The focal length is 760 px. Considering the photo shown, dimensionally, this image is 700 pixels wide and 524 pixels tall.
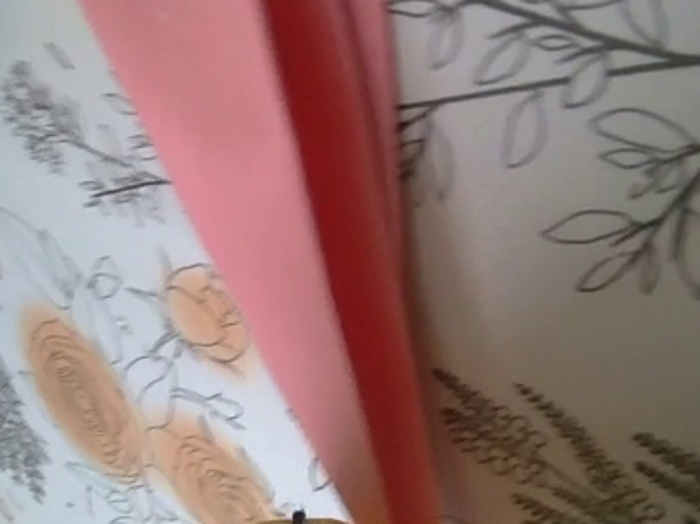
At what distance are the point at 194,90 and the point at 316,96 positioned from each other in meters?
0.02

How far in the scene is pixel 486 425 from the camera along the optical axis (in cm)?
8.6

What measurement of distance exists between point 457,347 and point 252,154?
31 mm

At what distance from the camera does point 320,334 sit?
0.09 m

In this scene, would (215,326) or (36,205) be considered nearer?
(215,326)

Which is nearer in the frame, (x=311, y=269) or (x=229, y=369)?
(x=311, y=269)

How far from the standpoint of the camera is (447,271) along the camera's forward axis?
0.265ft

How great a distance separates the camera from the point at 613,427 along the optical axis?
0.249 ft

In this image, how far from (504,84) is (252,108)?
0.088 feet

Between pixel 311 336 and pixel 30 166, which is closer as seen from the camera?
pixel 311 336

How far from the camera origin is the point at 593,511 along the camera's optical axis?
81 millimetres

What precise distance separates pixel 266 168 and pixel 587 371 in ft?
0.13

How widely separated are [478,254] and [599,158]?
0.02m

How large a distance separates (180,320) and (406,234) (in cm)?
5.0

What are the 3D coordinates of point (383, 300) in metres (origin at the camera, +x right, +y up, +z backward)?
(0.003, -0.004, -0.082)

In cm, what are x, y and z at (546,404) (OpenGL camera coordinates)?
(2.0, -1.5, -8.0)

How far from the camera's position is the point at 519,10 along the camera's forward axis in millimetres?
65

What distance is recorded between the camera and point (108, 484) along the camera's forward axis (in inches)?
6.50

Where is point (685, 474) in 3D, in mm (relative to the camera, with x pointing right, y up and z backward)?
(31, -20, -73)

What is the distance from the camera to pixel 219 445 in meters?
0.13

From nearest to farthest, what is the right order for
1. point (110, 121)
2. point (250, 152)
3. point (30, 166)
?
1. point (250, 152)
2. point (110, 121)
3. point (30, 166)

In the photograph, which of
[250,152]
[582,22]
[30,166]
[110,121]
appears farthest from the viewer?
[30,166]

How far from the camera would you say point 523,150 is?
7.0 cm
